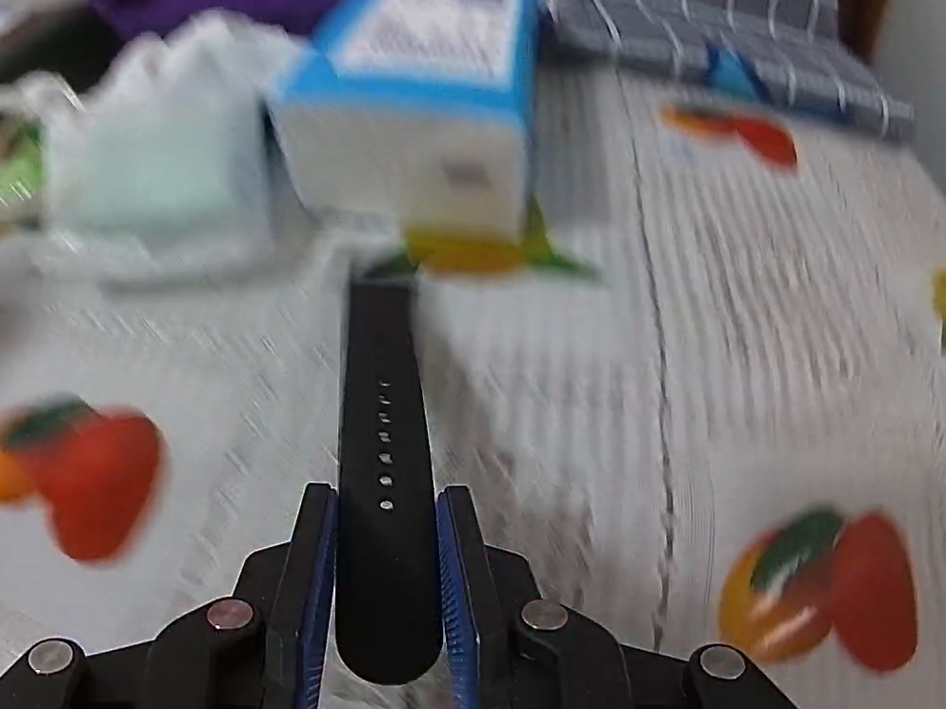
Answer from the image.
width (the black perforated rubber watch strap): 2.0 centimeters
